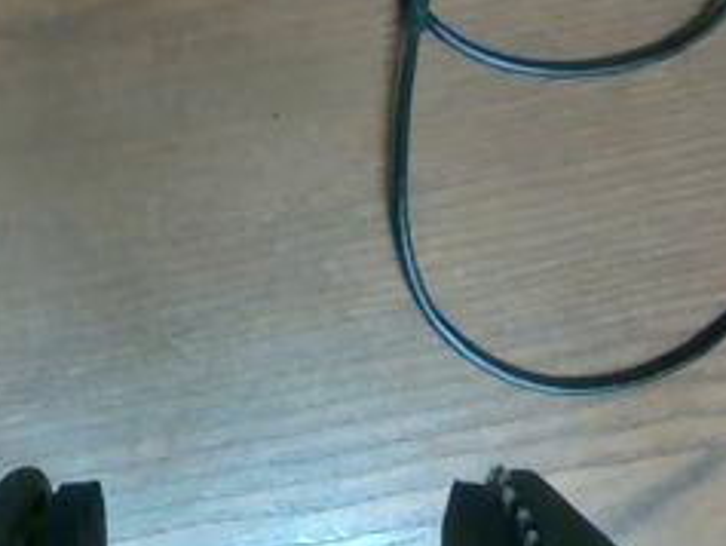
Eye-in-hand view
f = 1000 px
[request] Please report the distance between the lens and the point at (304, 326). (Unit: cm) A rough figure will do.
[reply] about 32 cm
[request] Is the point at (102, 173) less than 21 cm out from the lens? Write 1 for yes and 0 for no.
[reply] 0
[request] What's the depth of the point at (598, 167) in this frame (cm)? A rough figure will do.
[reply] about 35 cm
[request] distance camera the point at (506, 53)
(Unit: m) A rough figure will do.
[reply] about 0.34 m
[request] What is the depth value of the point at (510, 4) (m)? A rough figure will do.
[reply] about 0.34 m
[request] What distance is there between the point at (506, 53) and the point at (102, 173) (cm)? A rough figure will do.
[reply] about 14 cm
